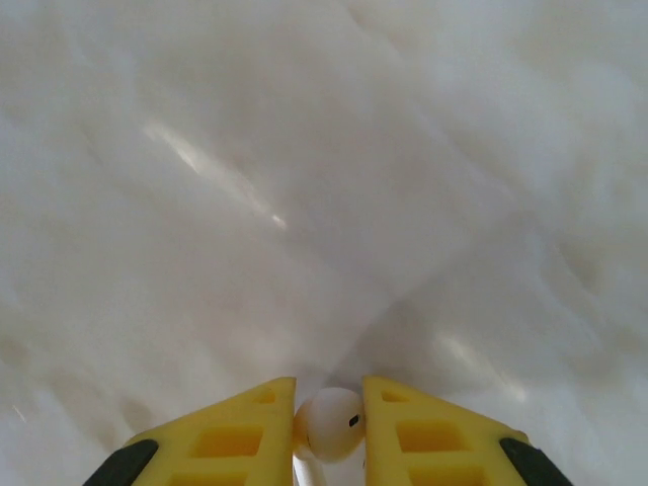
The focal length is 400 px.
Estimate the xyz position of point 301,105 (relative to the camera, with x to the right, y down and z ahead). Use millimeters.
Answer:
(-6, -32, 92)

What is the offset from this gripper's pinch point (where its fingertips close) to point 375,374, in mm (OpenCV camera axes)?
(11, -4, 3)

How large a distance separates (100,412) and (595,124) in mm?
139

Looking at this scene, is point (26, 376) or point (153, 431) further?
point (26, 376)

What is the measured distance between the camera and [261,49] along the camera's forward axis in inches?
3.60

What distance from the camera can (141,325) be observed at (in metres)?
0.098

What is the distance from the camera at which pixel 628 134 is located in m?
0.090

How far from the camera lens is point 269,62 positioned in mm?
92

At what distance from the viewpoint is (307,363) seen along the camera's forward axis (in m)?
0.097

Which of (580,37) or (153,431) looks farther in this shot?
(580,37)

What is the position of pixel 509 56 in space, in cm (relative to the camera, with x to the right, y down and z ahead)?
(4.2, -4.3, 8.9)

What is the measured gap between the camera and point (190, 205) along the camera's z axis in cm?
9.5

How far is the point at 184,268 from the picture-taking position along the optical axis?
96 mm

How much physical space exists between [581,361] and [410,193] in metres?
0.058

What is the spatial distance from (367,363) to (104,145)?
3.25 inches

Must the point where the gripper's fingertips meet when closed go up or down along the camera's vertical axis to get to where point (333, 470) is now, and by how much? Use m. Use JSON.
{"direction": "down", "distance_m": 0.021}

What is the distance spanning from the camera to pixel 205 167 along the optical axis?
9.4 centimetres

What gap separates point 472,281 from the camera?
0.308ft

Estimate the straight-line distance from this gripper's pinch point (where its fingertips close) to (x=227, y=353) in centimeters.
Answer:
2.7

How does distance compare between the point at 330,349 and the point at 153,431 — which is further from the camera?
the point at 330,349

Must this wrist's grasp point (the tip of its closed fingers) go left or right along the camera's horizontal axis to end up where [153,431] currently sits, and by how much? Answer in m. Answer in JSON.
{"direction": "left", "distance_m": 0.030}

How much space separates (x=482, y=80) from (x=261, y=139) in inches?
2.07

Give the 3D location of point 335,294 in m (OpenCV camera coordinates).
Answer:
(0.002, 0.012, 0.095)

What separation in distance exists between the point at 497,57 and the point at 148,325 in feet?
0.343

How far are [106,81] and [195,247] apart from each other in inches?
1.76
